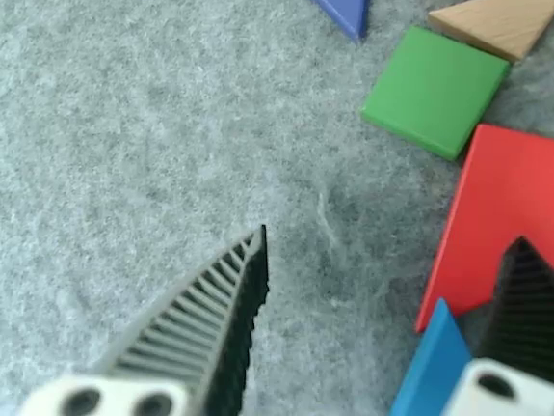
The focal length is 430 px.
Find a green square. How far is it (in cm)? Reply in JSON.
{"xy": [435, 88], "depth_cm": 14.1}
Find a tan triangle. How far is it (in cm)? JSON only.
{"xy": [504, 22], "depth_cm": 14.0}
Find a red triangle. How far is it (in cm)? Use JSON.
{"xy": [542, 189], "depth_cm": 12.8}
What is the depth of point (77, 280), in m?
0.172
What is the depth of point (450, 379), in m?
0.120
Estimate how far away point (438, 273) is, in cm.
13.1
